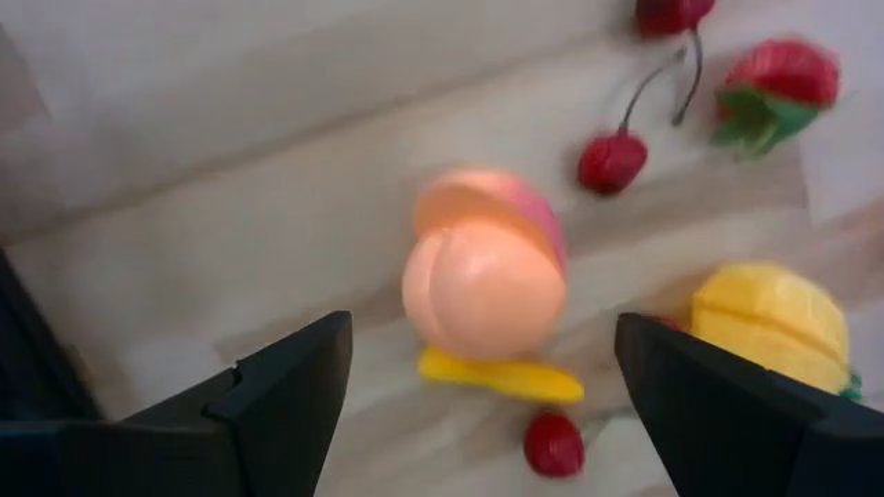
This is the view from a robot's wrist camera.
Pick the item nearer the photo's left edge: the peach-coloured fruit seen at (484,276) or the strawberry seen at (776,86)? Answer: The peach-coloured fruit
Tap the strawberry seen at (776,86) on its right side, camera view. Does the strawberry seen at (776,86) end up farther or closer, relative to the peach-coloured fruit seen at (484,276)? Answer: Closer
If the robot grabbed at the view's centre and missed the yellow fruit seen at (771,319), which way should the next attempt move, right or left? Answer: Right
